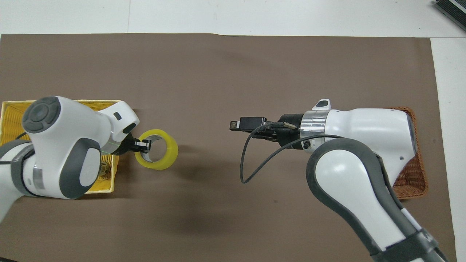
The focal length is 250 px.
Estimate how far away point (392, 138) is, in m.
0.39
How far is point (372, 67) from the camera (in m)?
0.92
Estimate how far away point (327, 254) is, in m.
0.83
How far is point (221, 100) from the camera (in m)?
0.89
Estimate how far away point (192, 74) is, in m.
0.91
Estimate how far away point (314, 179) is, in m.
0.36
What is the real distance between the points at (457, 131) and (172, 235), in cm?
106.1
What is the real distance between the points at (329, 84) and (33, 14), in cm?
114.1
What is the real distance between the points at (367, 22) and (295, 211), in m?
0.76
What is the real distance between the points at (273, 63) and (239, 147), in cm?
33.1
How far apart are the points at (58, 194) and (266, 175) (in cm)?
59.9
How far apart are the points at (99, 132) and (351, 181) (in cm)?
46.5
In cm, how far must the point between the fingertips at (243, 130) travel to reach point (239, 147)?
26.7
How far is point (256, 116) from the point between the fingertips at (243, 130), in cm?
27.8
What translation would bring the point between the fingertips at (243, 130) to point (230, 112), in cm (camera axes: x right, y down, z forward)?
-3.6, -6.5, 27.1
